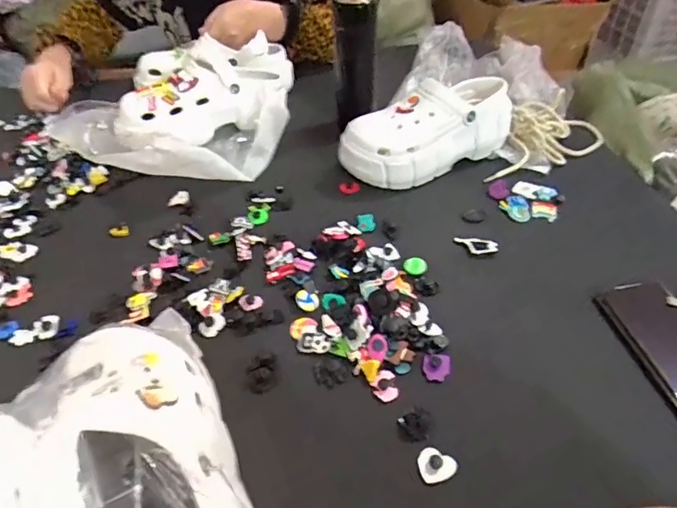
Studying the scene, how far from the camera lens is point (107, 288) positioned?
55.7 cm

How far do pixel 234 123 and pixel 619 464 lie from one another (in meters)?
0.663

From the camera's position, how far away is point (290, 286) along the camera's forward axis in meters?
0.543

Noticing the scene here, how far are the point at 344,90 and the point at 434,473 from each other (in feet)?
1.778

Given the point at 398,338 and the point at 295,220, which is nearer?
the point at 398,338

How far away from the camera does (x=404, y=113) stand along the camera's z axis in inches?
24.97

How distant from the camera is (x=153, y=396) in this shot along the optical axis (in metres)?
0.354

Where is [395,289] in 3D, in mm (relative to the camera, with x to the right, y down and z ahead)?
(60, 38, 514)

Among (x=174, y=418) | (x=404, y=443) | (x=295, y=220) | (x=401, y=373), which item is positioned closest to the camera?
(x=174, y=418)

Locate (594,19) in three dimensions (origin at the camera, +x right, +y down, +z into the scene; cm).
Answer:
(122.6, -112.3, 234.1)

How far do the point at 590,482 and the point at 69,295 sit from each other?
0.568m

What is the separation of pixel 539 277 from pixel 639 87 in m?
0.545

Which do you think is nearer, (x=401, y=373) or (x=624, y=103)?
(x=401, y=373)

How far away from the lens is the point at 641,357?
451 mm

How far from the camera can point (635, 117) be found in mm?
764

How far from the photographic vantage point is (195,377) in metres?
0.405

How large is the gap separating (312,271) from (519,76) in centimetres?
50.0

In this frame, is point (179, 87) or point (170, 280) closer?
point (170, 280)

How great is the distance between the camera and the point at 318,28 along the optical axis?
0.892 m

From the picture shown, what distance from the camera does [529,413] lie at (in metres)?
0.471

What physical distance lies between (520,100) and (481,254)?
13.53 inches

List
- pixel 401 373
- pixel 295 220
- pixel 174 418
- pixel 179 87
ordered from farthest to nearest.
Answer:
pixel 179 87, pixel 295 220, pixel 401 373, pixel 174 418

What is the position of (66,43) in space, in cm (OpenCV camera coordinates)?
(-47.6, -36.9, 85.5)
